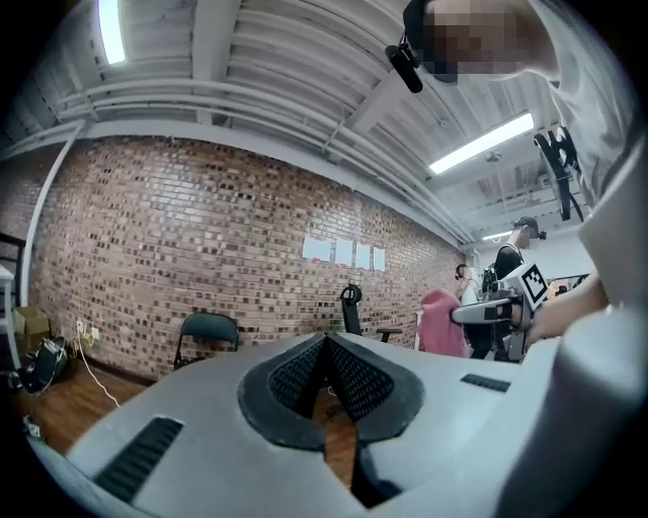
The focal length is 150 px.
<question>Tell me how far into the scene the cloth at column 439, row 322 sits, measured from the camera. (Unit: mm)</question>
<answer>Along the camera's viewing axis, the cloth at column 439, row 322 is 201 millimetres out.</answer>
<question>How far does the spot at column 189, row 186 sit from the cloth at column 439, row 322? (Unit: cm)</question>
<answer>The real-world distance between the cloth at column 439, row 322 and the spot at column 189, row 186 is approximately 176.3 centimetres.</answer>
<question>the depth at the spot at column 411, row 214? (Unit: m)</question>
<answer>Seen from the camera, the spot at column 411, row 214 lies at a depth of 2.472 metres.</answer>
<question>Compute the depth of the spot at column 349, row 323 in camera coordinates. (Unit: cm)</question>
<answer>The spot at column 349, row 323 has a depth from the camera of 102.3 centimetres.</answer>
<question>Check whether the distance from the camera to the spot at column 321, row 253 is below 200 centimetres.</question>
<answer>Yes</answer>
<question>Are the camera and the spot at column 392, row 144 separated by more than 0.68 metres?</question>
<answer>Yes</answer>
